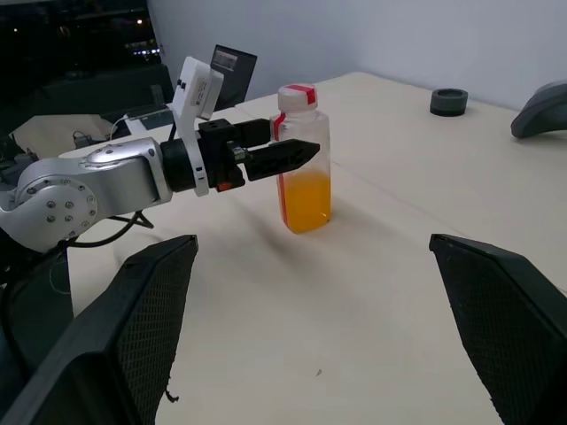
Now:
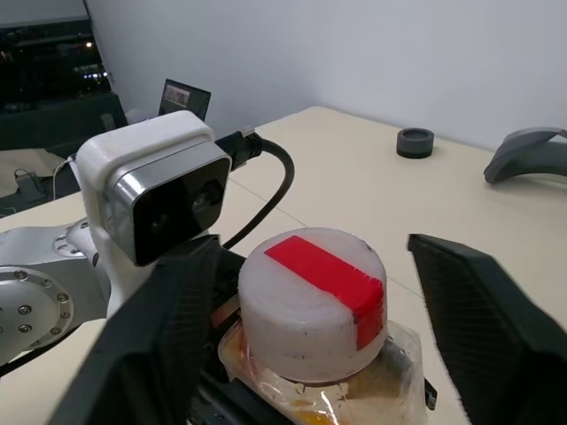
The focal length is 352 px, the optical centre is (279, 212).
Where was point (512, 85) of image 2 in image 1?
[552, 44]
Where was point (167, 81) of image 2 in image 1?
[217, 47]
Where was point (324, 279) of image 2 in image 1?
moved
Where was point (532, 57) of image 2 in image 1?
out of view
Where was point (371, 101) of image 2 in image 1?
[410, 65]
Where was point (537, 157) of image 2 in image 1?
out of view
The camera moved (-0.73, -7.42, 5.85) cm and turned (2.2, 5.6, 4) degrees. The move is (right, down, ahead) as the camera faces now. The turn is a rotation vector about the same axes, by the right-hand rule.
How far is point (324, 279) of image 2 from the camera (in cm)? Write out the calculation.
Same point in image 1: it moved, so can't triangulate
Depth ≈ 9.1 cm
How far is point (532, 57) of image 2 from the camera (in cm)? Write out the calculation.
Same point in image 1: out of view, so can't triangulate
Depth ≈ 51.4 cm
